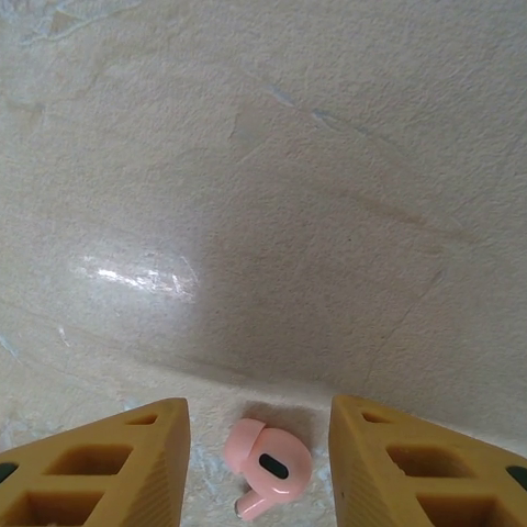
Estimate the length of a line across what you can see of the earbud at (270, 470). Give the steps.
Real size ≈ 1.9 cm
Edge pixels: (260, 422), (277, 503)
Apparent size = √((277 - 260)² + (503 - 422)²) = 83 px
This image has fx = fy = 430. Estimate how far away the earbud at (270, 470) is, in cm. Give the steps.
Distance from the camera = focal length × real size / apparent size = 430 × 1.9 / 83 = 9.8 cm
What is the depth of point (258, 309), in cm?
9.8
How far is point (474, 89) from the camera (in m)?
0.075
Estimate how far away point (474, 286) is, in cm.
8.7
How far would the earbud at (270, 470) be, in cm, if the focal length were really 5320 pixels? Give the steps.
Distance from the camera = focal length × real size / apparent size = 5320 × 1.9 / 83 = 121.8 cm
